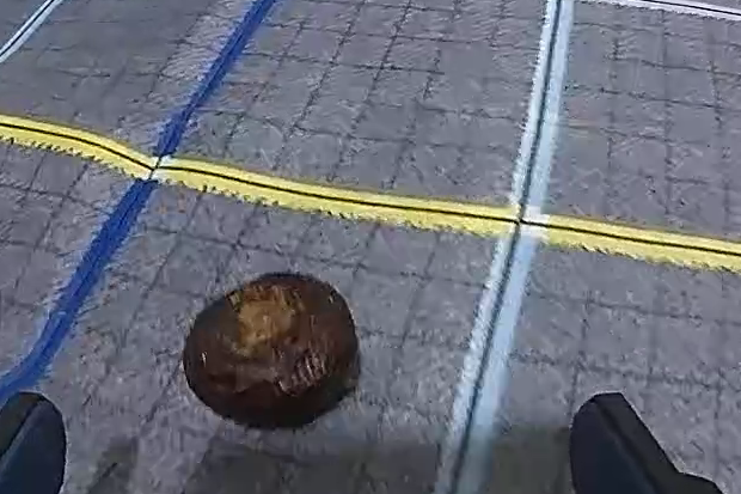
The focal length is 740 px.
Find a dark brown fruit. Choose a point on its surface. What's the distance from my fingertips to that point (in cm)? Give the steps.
Where the fingertips would meet: pixel (323, 406), depth ~ 12.9 cm
Dark brown fruit: pixel (267, 351), depth ~ 14.4 cm
Forward = object depth - fingertip depth = 14.4 - 12.9 = 1.5 cm
Right of the fingertips ~ -1.1 cm
Down from the fingertips ~ -0.7 cm
Straight-line distance = sqrt(forward**2 + right**2 + down**2) = sqrt(1.5**2 + (-1.1)**2 + (-0.7)**2) = 2.0 cm
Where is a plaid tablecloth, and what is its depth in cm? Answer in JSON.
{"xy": [677, 95], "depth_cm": 19.9}
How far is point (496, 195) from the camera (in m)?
0.184
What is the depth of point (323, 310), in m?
0.148
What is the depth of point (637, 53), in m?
0.214
